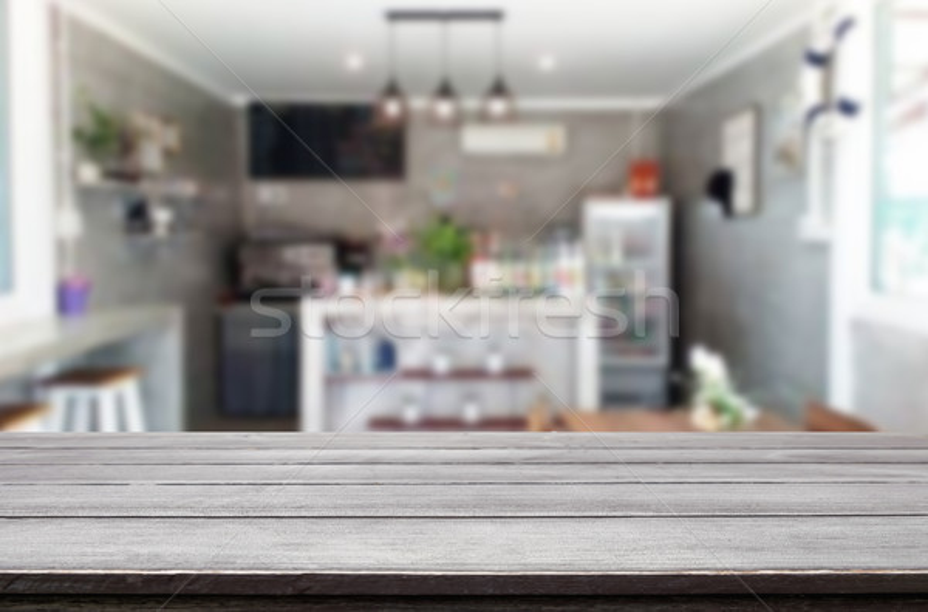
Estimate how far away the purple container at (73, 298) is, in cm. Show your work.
Endpoints: (73, 276), (73, 315)
Physical size ≈ 13.9 cm
Apparent size = 315 - 276 = 39 px
Focal length ≈ 890 px
Distance = focal length · physical size / apparent size = 890 · 13.9 / 39 = 317.2 cm
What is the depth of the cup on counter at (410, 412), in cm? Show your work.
Endpoints: (411, 396), (411, 425)
Physical size ≈ 12.3 cm
Apparent size = 425 - 396 = 29 px
Distance = focal length · physical size / apparent size = 890 · 12.3 / 29 = 377.5 cm
